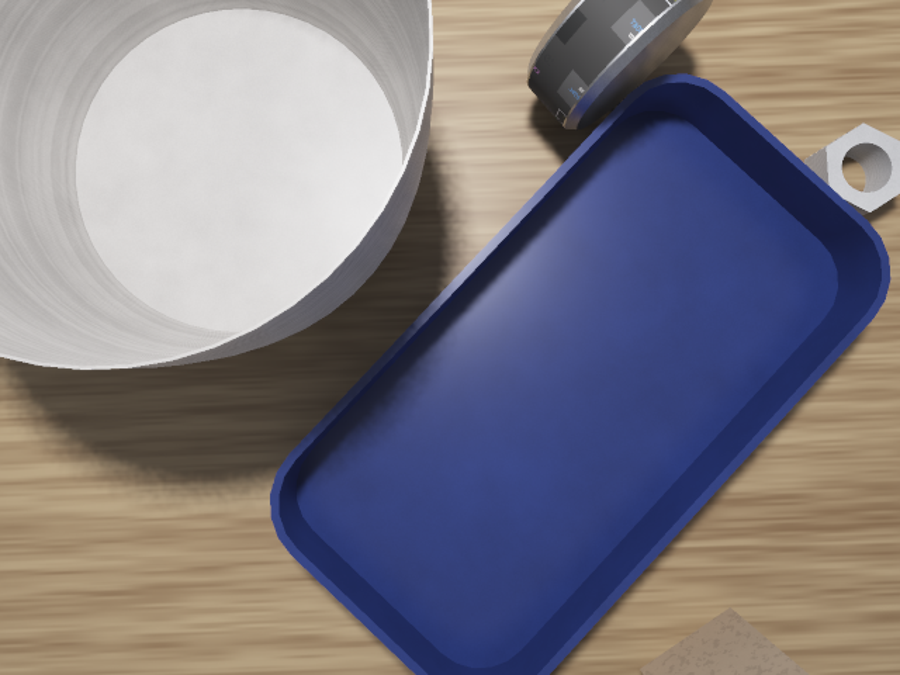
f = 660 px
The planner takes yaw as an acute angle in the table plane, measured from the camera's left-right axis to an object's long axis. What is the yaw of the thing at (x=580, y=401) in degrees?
47 degrees
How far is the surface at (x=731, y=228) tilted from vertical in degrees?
90 degrees
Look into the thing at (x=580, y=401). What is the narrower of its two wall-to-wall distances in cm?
14.4 cm
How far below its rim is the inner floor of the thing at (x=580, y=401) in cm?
3.4 cm
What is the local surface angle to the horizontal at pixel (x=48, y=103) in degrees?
77 degrees
